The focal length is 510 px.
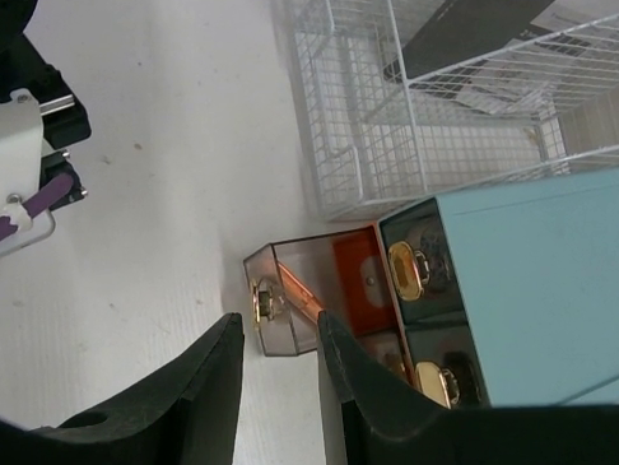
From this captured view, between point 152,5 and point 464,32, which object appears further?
point 464,32

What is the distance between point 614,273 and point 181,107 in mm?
356

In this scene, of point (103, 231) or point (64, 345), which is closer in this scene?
point (64, 345)

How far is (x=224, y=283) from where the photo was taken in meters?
0.395

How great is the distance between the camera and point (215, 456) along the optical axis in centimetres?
10.1

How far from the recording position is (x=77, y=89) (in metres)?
0.381

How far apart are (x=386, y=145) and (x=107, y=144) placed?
25.5cm

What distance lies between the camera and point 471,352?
0.306m

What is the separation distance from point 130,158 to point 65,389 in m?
0.174

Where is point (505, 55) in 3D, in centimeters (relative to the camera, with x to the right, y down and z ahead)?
(18.4, -16.6, 48.5)

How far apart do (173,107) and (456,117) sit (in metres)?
0.297

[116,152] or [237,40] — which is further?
[237,40]

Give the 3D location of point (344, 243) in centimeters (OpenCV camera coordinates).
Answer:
(2.9, 1.0, 42.0)

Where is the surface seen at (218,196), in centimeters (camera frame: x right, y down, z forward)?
(-7.4, -2.9, 41.0)

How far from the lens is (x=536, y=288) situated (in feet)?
1.095

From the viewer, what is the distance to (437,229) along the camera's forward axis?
31.6cm

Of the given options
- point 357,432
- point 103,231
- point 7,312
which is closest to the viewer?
point 357,432

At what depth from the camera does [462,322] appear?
309 millimetres

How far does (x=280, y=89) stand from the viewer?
459 millimetres

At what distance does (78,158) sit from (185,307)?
0.136 metres

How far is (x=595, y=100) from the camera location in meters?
0.551

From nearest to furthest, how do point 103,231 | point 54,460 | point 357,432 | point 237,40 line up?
1. point 54,460
2. point 357,432
3. point 103,231
4. point 237,40
